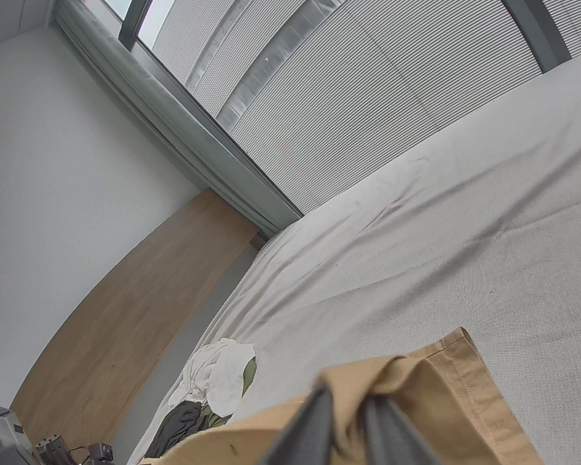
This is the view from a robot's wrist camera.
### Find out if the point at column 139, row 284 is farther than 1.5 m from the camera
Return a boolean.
false

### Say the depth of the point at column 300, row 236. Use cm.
96.1 cm

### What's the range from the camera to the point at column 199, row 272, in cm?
115.6 cm

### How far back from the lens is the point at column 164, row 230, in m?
1.158 m

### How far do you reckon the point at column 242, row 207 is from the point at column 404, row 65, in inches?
40.7 in

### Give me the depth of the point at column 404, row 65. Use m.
0.752 m

